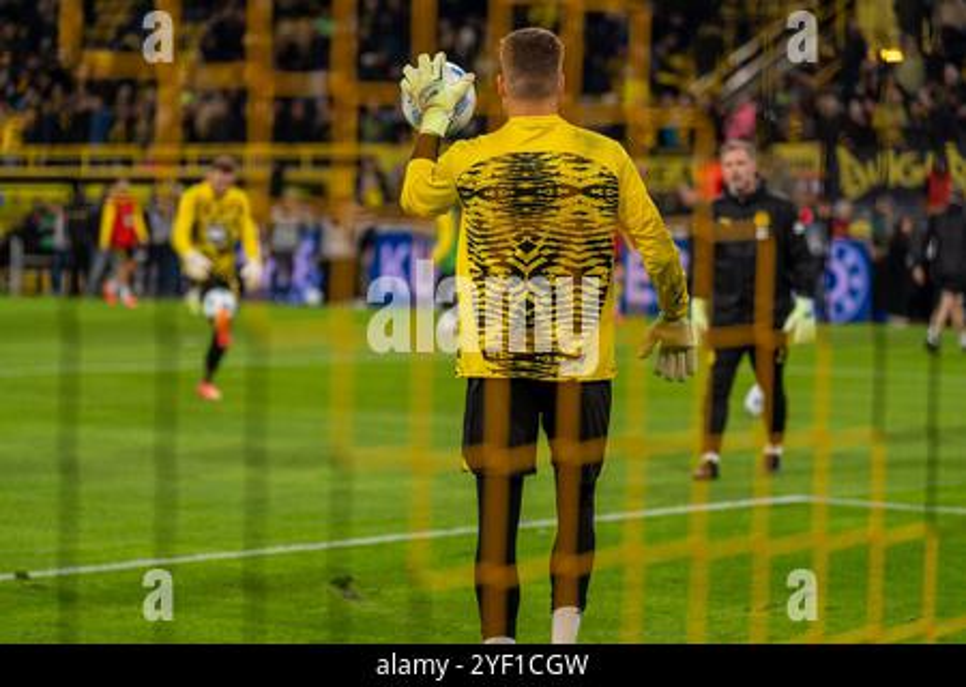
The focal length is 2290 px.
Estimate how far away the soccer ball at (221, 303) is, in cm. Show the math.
Endpoints: (201, 303), (237, 303)
True size ≈ 33.2 cm
Apparent size = 237 - 201 = 36 px
Depth = focal length * true size / apparent size = 2290 * 33.2 / 36 = 2111.9 cm
